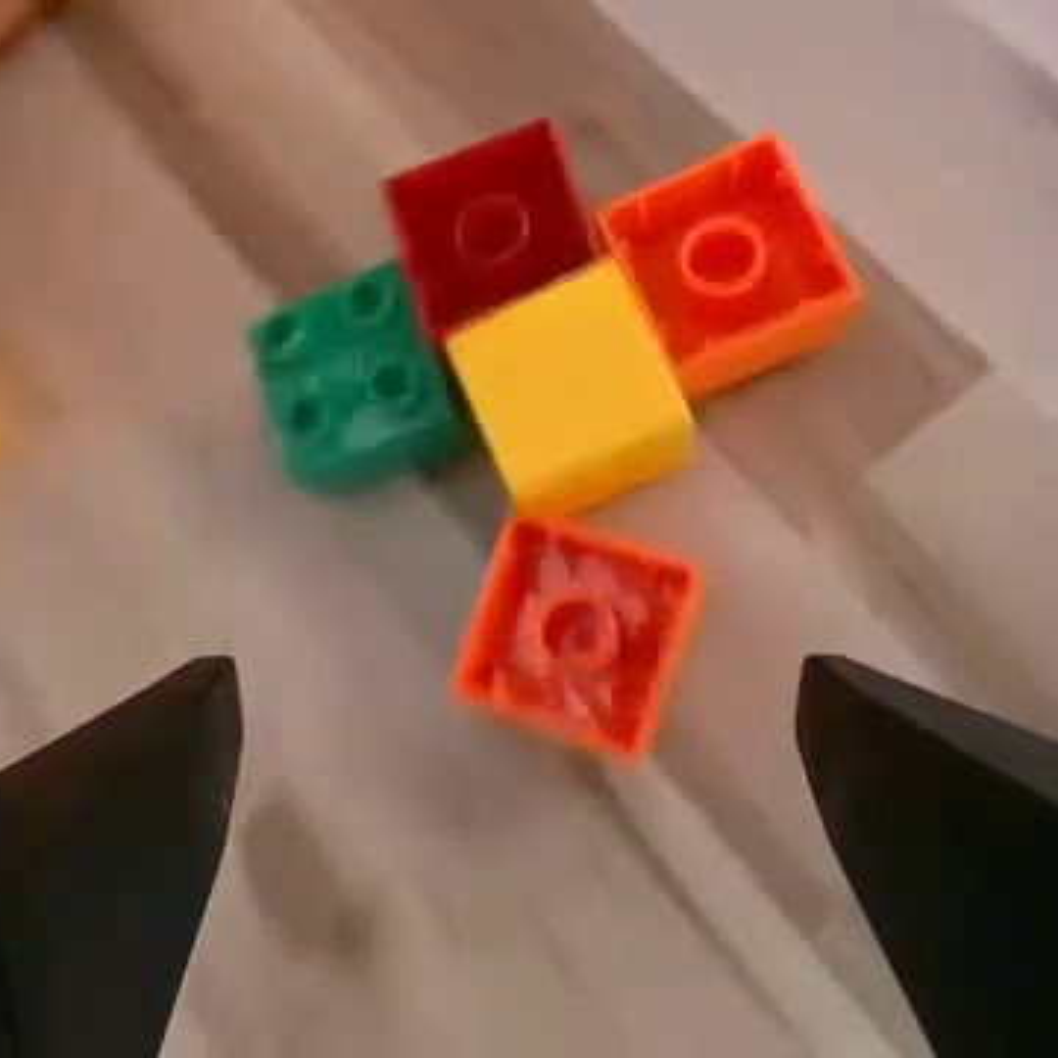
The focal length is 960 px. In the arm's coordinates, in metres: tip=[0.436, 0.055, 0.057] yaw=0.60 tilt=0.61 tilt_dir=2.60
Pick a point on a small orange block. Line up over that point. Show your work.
Small orange block: at (589, 603)
Spot straight below the gripper: (585, 699)
Offset right in the image ≈ 0.001 m
Offset up in the image ≈ 0.015 m
Image right, in the arm's axes = (cos(yaw), sin(yaw)) = (cos(0.60), sin(0.60)) = (0.825, 0.565)
Image up, in the arm's axes = (-sin(yaw), cos(yaw)) = (-0.565, 0.825)
Move = offset right × image right + offset up × image up = 0.001 × (0.825, 0.565) + 0.015 × (-0.565, 0.825) = (-0.008, 0.013) m
Target = tip + move = (0.436, 0.055) + (-0.008, 0.013) = (0.428, 0.068) m
Distance to move = √((-0.008)² + 0.013²) = 0.015 m
Lined up to begin with (within 0.02 m)? 0.015 < 0.02, so yes
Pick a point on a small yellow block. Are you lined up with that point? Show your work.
Small yellow block: at (562, 368)
Spot straight below the gripper: (585, 699)
Offset right in the image ≈ -0.002 m
Offset up in the image ≈ 0.051 m
Image right, in the arm's axes = (cos(yaw), sin(yaw)) = (cos(0.60), sin(0.60)) = (0.825, 0.565)
Image up, in the arm's axes = (-sin(yaw), cos(yaw)) = (-0.565, 0.825)
Move = offset right × image right + offset up × image up = -0.002 × (0.825, 0.565) + 0.051 × (-0.565, 0.825) = (-0.030, 0.041) m
Target = tip + move = (0.436, 0.055) + (-0.030, 0.041) = (0.406, 0.096) m
Distance to move = √((-0.030)² + 0.041²) = 0.051 m
Lined up (within 0.02 m)? 0.051 ≥ 0.02, so no
